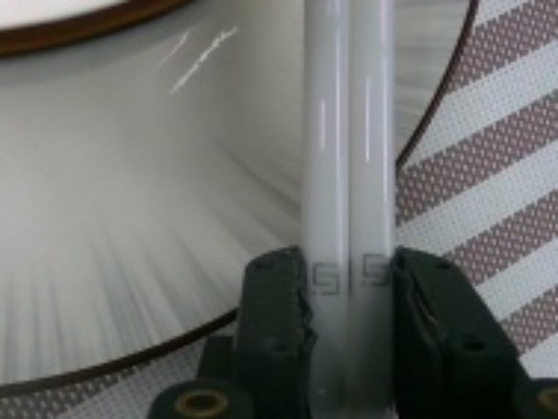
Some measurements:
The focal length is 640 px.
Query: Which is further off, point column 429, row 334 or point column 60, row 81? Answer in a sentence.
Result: My answer is point column 60, row 81.
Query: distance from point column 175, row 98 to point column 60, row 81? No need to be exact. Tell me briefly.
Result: Close to 2 centimetres.
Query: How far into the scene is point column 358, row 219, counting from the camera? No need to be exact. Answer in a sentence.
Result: Point column 358, row 219 sits about 9 centimetres away.
